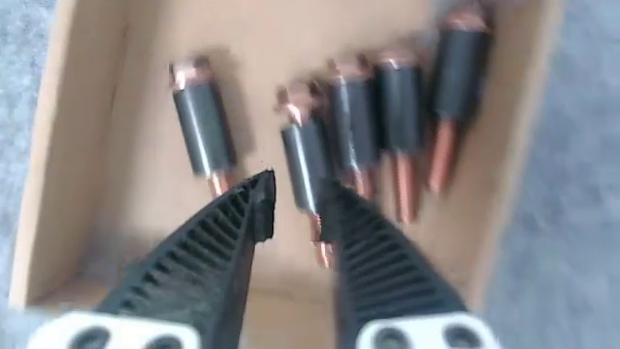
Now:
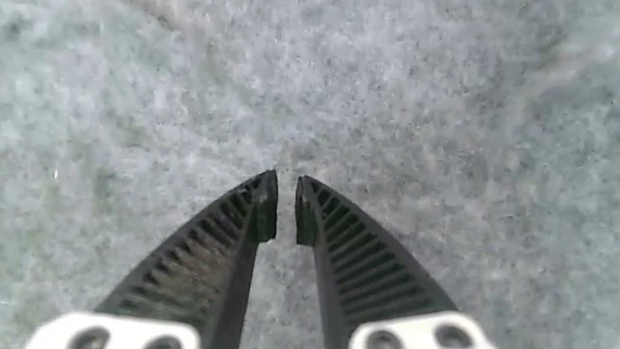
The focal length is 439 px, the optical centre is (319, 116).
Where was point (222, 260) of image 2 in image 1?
on the gripper
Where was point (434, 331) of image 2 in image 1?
on the gripper
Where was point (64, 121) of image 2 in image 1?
out of view
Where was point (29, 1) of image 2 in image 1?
out of view
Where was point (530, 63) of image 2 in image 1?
out of view
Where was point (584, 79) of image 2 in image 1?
out of view
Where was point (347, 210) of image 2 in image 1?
on the gripper
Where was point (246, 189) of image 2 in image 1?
on the gripper
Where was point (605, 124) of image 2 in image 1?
out of view
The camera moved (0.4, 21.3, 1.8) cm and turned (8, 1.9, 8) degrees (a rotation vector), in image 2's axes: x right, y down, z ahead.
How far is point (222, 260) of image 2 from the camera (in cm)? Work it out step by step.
In image 1: it moves with the camera, so can't triangulate
Depth by eye ≈ 9.3 cm
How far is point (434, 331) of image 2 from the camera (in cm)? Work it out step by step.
In image 1: it moves with the camera, so can't triangulate
Depth by eye ≈ 7.5 cm
